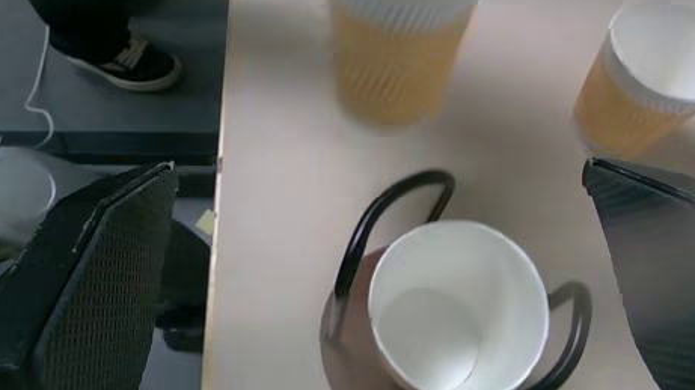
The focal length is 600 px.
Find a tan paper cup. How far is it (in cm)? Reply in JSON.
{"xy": [670, 57], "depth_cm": 34.8}
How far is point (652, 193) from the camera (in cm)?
8.4
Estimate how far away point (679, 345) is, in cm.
7.7
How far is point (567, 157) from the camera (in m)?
0.38
